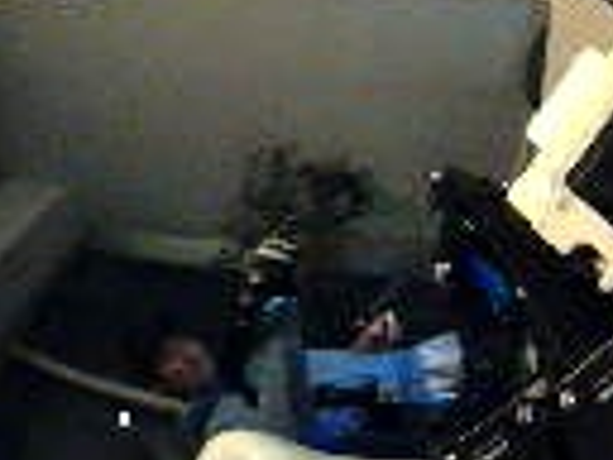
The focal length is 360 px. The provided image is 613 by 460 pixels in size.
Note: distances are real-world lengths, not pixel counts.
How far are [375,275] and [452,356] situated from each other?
181.1cm

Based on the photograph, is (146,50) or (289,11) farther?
(146,50)

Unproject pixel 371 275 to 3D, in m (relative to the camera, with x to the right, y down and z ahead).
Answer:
(0.464, 0.348, 2.778)

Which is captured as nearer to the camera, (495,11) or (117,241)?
(495,11)

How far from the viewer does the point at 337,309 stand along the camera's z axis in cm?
258.3

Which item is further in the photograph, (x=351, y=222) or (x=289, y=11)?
(x=351, y=222)

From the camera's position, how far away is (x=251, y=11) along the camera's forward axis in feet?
5.683

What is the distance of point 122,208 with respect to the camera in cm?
284.1

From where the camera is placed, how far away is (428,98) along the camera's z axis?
6.014ft

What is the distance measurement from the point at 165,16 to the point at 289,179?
116.6cm

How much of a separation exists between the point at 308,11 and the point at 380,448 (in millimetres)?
1817

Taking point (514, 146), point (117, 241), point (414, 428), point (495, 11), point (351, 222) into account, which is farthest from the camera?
point (117, 241)

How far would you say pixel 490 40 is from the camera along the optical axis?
155.6 cm

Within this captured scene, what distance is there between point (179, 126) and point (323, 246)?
122.7 centimetres

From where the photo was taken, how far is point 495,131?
1.881m

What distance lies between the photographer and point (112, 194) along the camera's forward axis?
2.764m

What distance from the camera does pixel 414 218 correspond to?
7.806 feet

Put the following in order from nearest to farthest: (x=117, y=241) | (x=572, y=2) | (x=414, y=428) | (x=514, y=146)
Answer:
(x=572, y=2) < (x=414, y=428) < (x=514, y=146) < (x=117, y=241)

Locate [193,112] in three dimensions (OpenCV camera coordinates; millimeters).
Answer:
(-699, -654, 2173)

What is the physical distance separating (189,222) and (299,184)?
955mm

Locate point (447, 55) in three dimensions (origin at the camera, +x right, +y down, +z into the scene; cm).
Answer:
(70.5, -90.8, 166.0)

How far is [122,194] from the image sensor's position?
2.740 meters

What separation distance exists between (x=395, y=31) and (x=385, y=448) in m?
1.750
